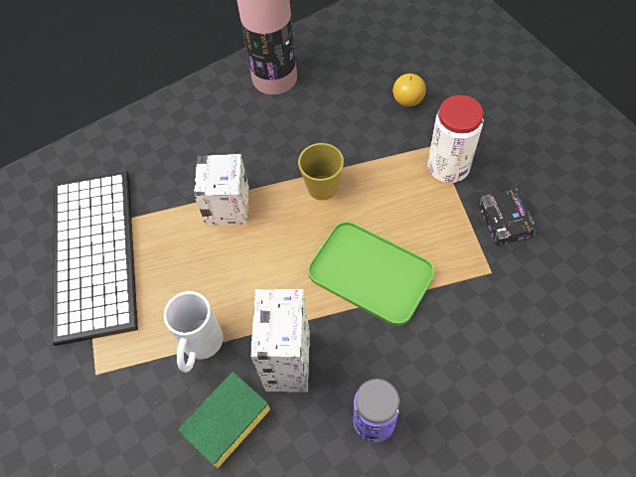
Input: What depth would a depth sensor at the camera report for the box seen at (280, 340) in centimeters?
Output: 83.0
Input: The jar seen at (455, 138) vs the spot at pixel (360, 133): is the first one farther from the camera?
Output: no
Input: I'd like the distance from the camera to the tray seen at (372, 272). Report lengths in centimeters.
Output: 104.9
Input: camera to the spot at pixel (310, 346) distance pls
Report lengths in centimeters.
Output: 100.0
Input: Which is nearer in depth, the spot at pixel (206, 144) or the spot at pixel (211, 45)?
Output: spot at pixel (206, 144)
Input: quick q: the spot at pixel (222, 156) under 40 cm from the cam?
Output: no
